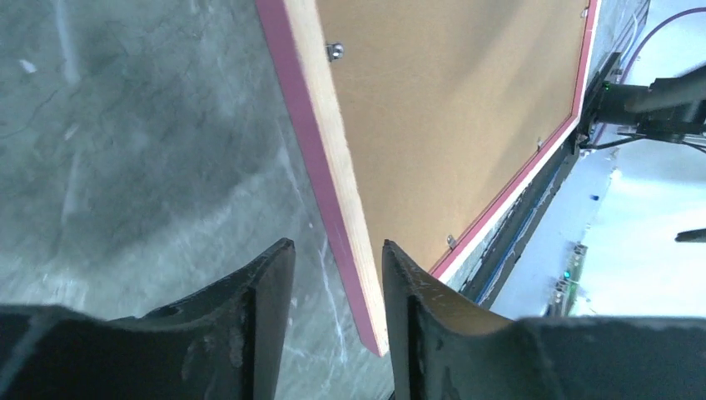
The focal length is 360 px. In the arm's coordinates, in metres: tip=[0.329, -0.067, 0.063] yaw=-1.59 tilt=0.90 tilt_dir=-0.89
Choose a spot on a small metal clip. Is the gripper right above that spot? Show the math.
Small metal clip: pixel (335, 52)
Spot straight below the gripper: (270, 210)
Error right in the picture ≈ 0.036 m
Error up in the picture ≈ 0.076 m
Picture right, in the arm's axes = (cos(yaw), sin(yaw)) = (cos(-1.59), sin(-1.59)) = (-0.019, -1.000)
Picture up, in the arm's axes = (-sin(yaw), cos(yaw)) = (1.000, -0.019)
Move = error right · picture right + error up · picture up = 0.036 · (-0.019, -1.000) + 0.076 · (1.000, -0.019) = (0.075, -0.037) m
New position = tip + move = (0.329, -0.067) + (0.075, -0.037) = (0.404, -0.104) m
Distance to move = √(0.075² + (-0.037)²) = 0.084 m
Lined up (within 0.02 m)? 0.084 ≥ 0.02, so no
